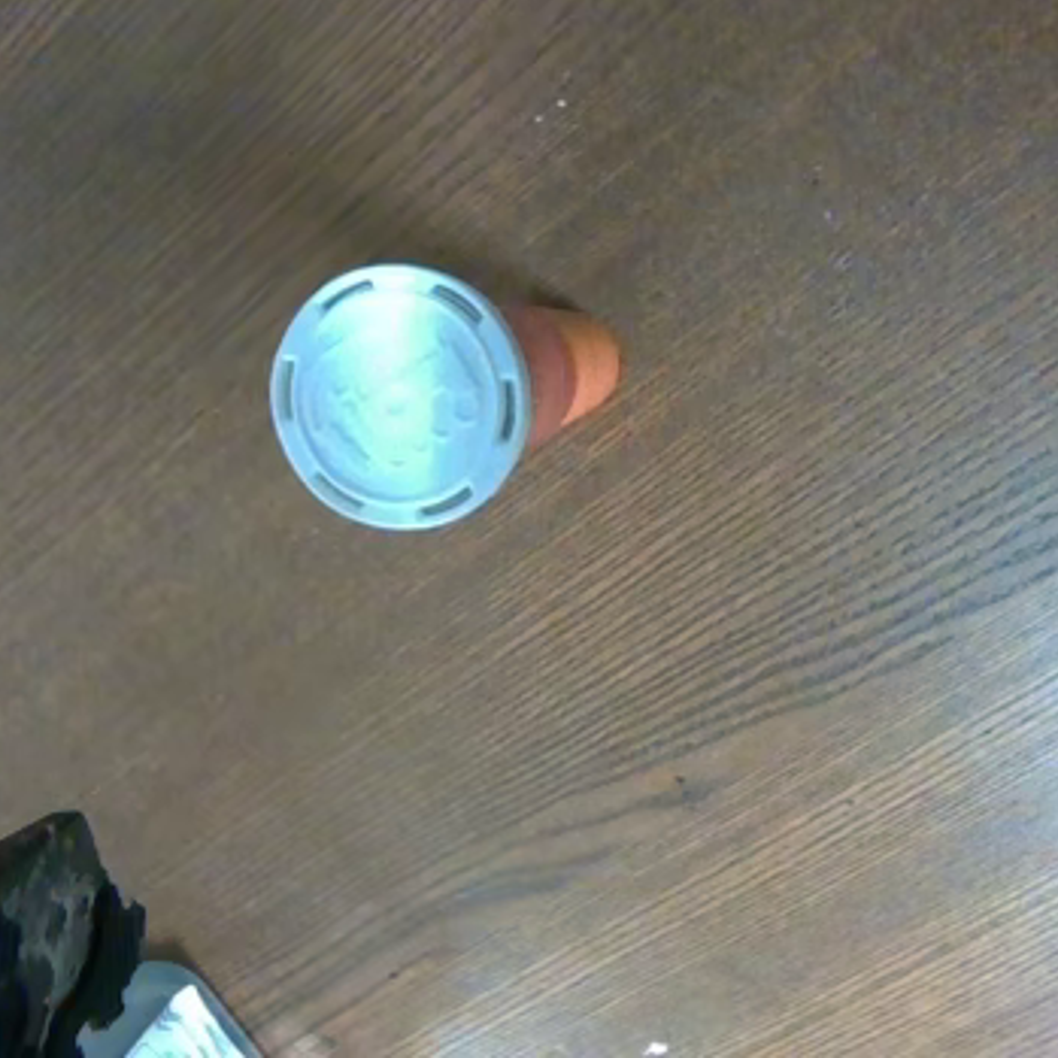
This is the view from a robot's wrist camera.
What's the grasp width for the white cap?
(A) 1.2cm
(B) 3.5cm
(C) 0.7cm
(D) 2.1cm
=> (B) 3.5cm
